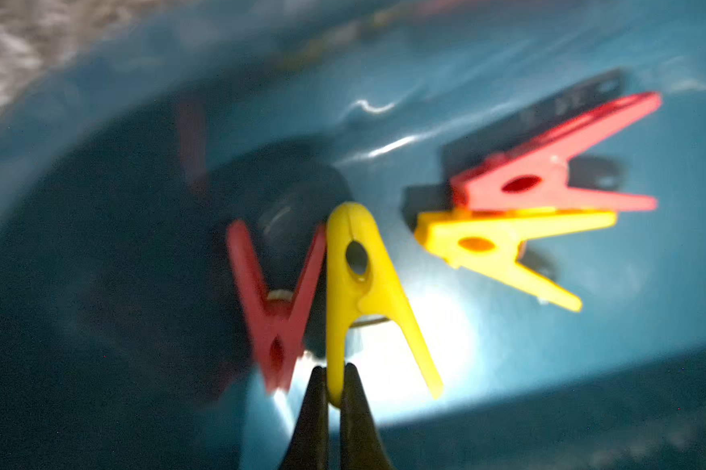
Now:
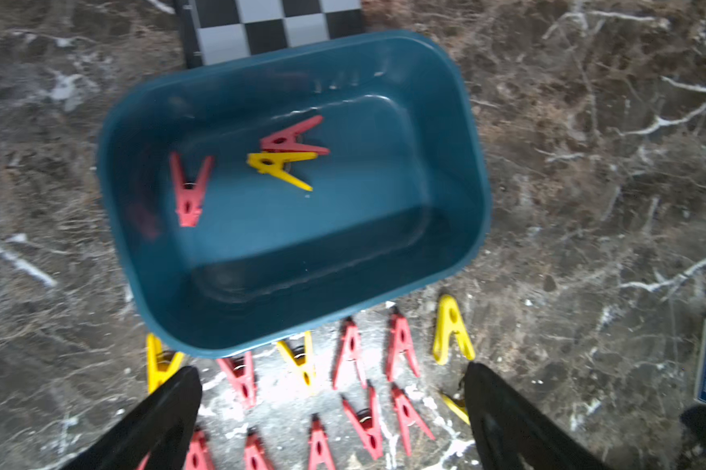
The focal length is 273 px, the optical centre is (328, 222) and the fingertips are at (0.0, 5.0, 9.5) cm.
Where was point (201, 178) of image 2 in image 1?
[306, 283]
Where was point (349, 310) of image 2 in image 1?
out of view
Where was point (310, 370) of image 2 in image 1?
out of view
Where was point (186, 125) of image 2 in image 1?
[274, 155]
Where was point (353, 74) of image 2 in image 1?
out of view
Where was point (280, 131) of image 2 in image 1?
[522, 157]
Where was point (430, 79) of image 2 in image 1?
out of view
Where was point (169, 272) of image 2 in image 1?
out of view
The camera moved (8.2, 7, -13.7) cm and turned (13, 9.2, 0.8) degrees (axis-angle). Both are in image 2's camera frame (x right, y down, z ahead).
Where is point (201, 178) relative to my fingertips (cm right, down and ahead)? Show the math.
Match in image 1: (306, 283)
Lens distortion: small
With the camera's turn undone = (306, 283) rotated by (-13, -9.2, -0.8) degrees = (258, 356)
Shift in y = 356 − 178 = 178 px
Pixels from centre = 356 − 222 = 134 px
Depth = (focal length × move down − pixels from centre × move ahead) / shift = (273 × 7 − 134 × (-13.7)) / 178 = (1911 − (-1835.8)) / 178 = 3746.8 / 178 = 21.0 cm
Right of the camera ≈ -9.8 cm
Down from the camera ≈ -3.2 cm
From the fingertips = (right, down, depth) − fingertips = (-9.8, -3.2, 21.0) − (0.0, 5.0, 9.5) = (-9.8, -8.2, 11.5) cm
Would the fingertips close on that exact spot? no
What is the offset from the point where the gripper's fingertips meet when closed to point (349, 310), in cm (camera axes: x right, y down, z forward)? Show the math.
Match in image 1: out of view, so can't triangulate
Depth ≈ 17.9 cm
Right of the camera ≈ 1.4 cm
Down from the camera ≈ 5.4 cm
From the fingertips = (right, down, depth) − fingertips = (1.4, 5.4, 17.9) − (0.0, 5.0, 9.5) = (1.4, 0.4, 8.4) cm
Would the fingertips close on that exact spot? no
